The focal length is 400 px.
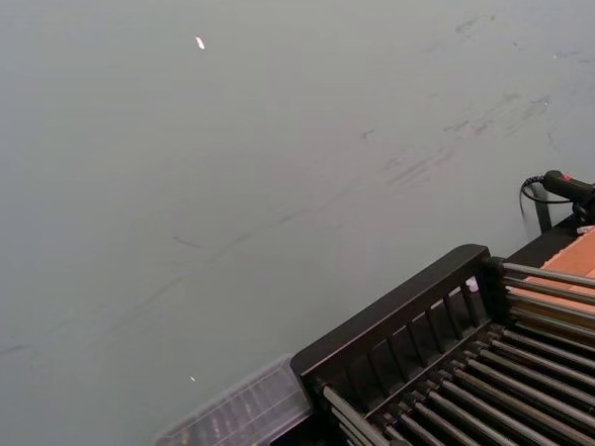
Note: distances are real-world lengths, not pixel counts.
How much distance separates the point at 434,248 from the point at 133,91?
0.417 m

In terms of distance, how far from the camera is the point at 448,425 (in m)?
0.338

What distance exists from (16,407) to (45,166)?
0.261 m

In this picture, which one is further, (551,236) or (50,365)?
(551,236)

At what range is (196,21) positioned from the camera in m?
0.363

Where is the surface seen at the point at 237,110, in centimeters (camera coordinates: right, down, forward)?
(-6.1, -11.4, 40.7)

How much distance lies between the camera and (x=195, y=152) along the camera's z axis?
16.11 inches

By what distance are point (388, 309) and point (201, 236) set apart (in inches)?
8.29

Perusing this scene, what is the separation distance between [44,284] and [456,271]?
413 millimetres

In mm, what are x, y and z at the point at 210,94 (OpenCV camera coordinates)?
(-85, -126, 393)

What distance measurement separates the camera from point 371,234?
20.09 inches

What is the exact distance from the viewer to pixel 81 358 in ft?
1.426

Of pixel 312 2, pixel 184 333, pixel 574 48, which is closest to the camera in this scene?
pixel 312 2

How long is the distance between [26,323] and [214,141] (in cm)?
26.6

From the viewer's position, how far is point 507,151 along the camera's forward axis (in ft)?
1.823

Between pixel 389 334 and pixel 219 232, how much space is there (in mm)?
208

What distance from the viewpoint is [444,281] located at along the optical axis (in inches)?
15.50

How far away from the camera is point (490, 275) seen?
403 mm

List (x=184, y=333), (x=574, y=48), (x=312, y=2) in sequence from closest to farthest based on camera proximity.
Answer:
(x=312, y=2) < (x=184, y=333) < (x=574, y=48)

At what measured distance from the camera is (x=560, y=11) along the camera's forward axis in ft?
1.692

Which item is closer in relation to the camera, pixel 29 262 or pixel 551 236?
pixel 29 262

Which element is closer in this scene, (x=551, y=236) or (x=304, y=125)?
(x=304, y=125)

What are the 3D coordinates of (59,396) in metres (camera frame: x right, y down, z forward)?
(-0.259, 0.189, 0.438)
